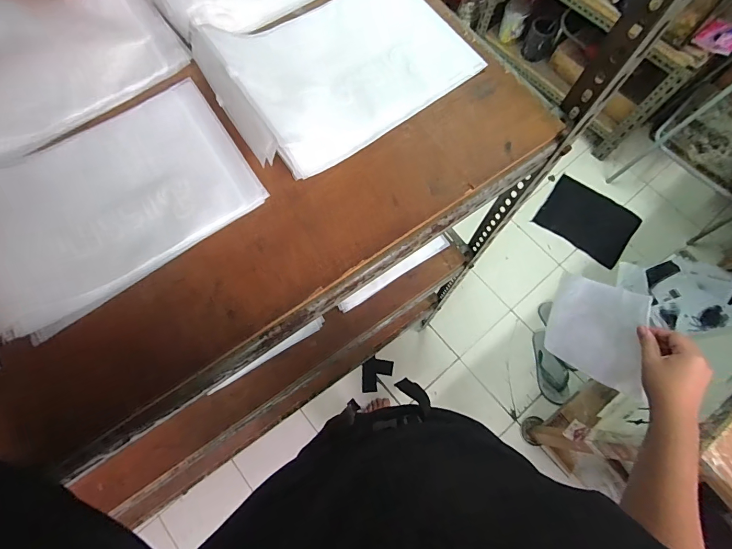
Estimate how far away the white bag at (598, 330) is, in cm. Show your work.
Edge pixels: (565, 273), (645, 403)
True size ≈ 27.1 cm
Size in pixels = √((645 - 565)² + (403 - 273)²) = 153 px
Focal length ≈ 390 px
Distance = focal length × true size / size in pixels = 390 × 27.1 / 153 = 69.1 cm
